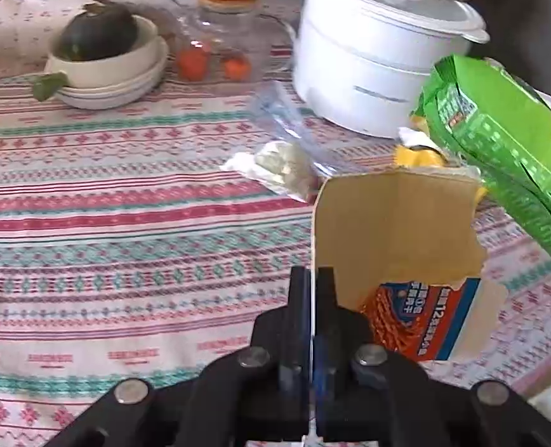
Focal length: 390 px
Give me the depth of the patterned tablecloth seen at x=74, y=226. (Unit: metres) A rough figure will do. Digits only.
0.34

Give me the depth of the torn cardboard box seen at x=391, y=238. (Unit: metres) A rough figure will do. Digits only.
0.19

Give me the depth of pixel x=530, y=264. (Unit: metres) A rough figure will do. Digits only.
0.38

